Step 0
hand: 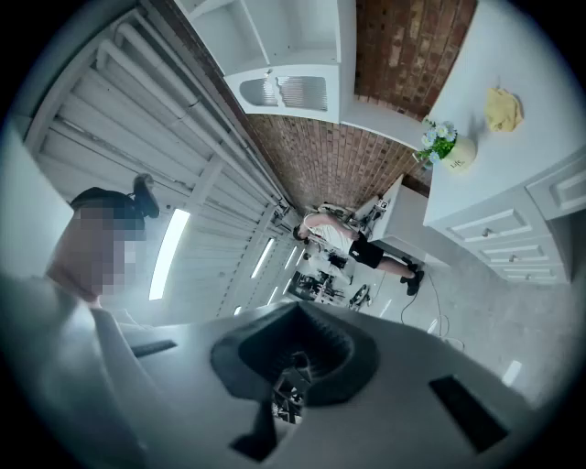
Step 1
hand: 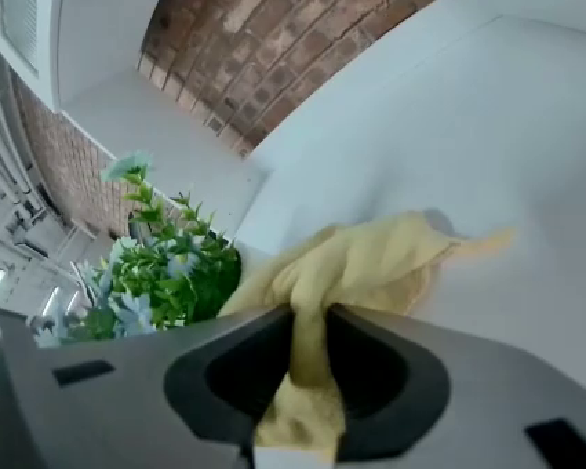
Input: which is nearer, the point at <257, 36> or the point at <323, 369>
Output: the point at <323, 369>
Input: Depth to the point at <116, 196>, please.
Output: about 1.18 m
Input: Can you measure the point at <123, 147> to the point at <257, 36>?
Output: about 0.39 m
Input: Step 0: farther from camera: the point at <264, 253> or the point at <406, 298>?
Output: the point at <264, 253>
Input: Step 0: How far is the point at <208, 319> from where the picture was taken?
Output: about 2.85 m
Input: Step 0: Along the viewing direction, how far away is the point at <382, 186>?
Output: about 1.33 m
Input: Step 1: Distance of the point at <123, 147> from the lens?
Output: about 0.36 m
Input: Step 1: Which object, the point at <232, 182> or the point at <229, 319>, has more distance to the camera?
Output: the point at <232, 182>
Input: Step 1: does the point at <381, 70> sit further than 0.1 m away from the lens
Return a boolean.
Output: true
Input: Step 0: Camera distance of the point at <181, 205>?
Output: about 1.48 m
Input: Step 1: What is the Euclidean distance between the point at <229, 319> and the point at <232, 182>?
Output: about 0.50 m
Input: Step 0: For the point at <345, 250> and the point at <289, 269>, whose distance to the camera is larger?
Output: the point at <289, 269>
